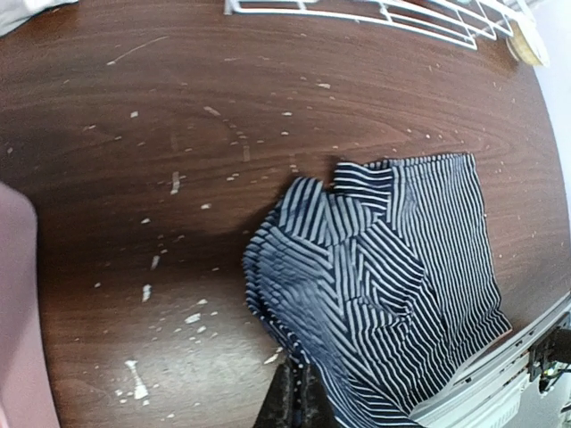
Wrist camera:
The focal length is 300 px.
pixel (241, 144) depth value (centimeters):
22.1
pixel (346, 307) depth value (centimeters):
23.2
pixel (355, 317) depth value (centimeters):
23.3
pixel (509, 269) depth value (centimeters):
33.5
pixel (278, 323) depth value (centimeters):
20.2
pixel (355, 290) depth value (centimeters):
23.6
